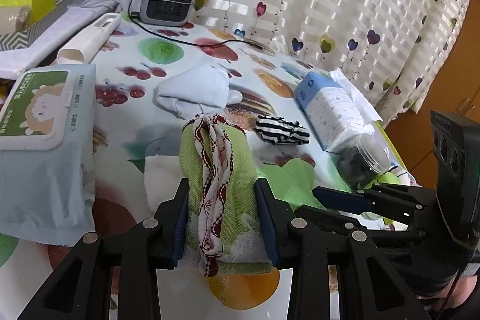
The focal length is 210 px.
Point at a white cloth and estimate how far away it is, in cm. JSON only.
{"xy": [199, 90], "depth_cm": 22.0}
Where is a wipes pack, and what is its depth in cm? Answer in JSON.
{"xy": [335, 118], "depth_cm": 26.8}
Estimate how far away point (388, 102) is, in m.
0.836
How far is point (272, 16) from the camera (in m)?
0.600
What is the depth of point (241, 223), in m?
0.095
